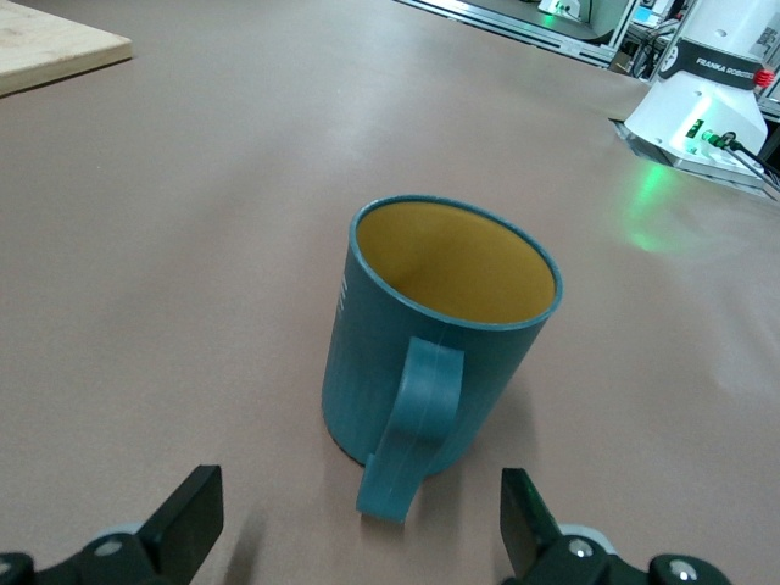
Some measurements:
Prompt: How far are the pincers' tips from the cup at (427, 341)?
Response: 55 millimetres

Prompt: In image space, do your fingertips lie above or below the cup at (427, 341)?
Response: below

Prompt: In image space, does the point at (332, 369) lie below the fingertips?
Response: no

